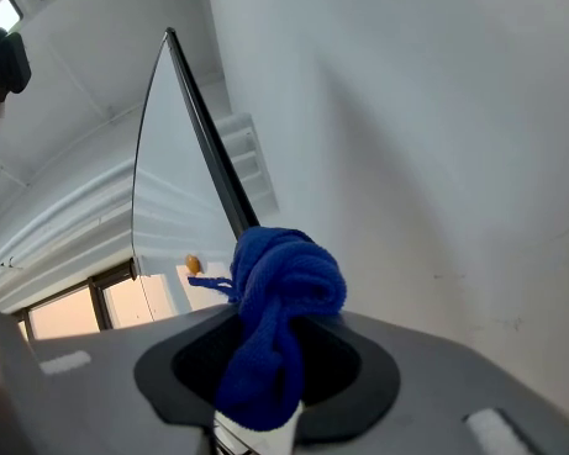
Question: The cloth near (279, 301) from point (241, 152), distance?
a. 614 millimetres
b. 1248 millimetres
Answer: b.

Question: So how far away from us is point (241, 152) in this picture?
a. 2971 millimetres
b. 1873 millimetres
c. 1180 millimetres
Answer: c.

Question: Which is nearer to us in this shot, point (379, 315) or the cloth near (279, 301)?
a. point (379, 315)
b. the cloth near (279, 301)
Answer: b.

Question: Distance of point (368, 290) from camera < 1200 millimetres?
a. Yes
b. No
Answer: a.

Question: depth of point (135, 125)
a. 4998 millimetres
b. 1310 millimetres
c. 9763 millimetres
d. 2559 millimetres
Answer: b.

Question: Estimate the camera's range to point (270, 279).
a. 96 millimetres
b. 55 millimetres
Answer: a.

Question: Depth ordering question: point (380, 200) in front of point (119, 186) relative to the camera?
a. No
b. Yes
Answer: b.

